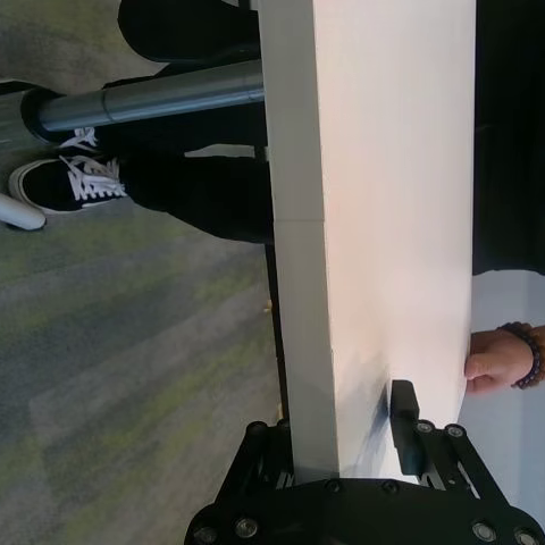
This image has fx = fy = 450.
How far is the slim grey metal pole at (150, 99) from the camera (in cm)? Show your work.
Physical span ≈ 2.7 cm
Opposite edges: (148, 81), (153, 116)
Span in the image = sqrt((153 - 148)^2 + (116 - 81)^2) = 35 px
Depth = focal length * physical span / span in the image = 450 * 2.7 / 35 = 34.7 cm
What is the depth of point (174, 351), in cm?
120.6
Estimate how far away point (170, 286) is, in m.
1.190
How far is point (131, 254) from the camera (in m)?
1.062
